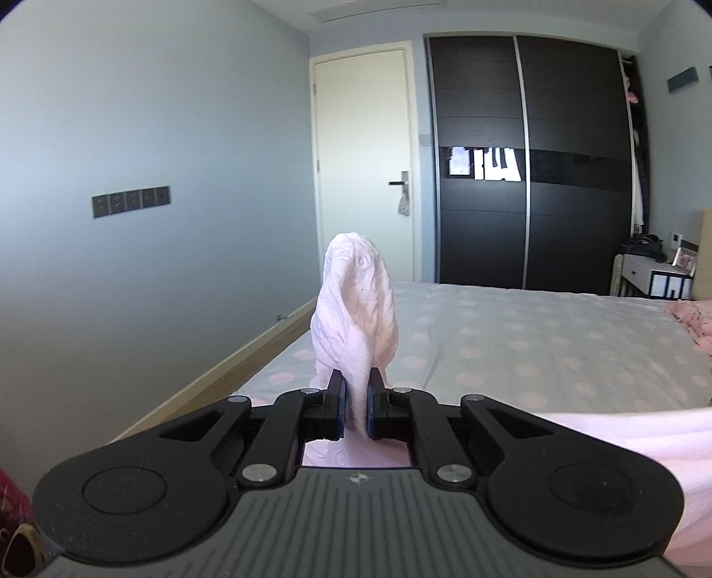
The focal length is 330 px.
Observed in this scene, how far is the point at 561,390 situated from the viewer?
28.53 inches

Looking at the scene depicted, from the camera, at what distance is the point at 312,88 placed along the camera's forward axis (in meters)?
2.42

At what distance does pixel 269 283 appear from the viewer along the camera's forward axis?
220.2 cm

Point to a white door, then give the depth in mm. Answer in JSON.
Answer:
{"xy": [365, 169], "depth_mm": 2509}

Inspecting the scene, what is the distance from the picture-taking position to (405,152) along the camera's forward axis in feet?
7.74

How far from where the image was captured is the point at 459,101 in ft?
6.97

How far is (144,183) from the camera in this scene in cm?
119.7

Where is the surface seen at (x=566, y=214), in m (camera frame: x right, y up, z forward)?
(1.562, 0.621, 2.085)

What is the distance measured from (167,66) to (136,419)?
66.97 inches

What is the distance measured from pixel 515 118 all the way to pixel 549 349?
1.93m

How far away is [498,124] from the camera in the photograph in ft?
6.82

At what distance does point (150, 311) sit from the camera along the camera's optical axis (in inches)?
51.52

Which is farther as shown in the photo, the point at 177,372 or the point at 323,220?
the point at 323,220

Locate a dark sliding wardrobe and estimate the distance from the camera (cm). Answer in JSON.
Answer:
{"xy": [534, 169], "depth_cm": 208.6}

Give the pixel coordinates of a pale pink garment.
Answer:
(356, 311)

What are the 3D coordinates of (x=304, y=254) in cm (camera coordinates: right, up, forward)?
(-43.3, 33.8, 262.5)

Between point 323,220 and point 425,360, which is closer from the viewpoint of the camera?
point 425,360

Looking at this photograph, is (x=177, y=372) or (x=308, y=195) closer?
(x=177, y=372)

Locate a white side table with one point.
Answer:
(654, 276)

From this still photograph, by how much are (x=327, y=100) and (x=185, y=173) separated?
1.55m

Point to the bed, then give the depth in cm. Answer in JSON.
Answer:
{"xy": [534, 338], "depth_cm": 101.4}

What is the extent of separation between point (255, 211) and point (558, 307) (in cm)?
179.4
